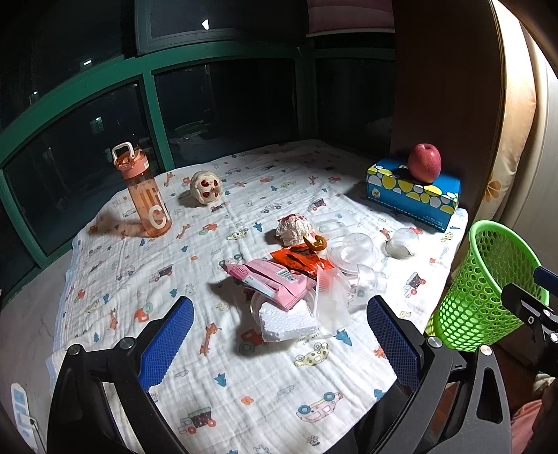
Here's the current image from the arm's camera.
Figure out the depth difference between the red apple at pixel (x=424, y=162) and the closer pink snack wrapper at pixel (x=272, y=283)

Around 2 inches

